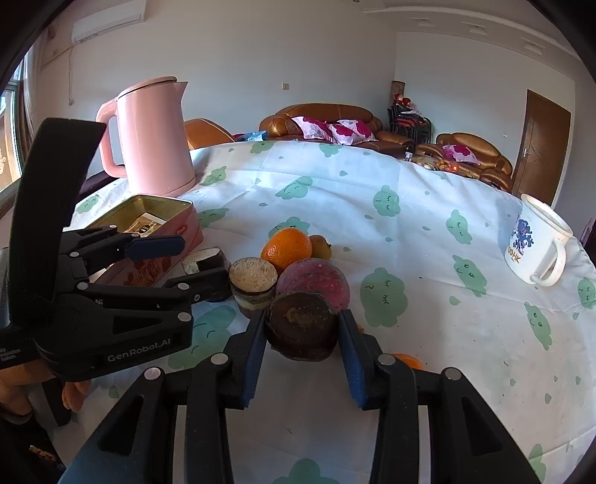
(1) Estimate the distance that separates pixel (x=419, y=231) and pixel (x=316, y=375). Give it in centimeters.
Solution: About 23.0 cm
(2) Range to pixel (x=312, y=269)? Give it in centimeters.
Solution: About 14.7 cm
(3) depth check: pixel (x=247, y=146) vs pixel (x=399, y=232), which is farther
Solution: Pixel (x=247, y=146)
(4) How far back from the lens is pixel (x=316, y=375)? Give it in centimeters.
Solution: About 13.5 cm
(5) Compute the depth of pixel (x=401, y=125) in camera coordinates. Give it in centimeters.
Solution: About 312.6 cm
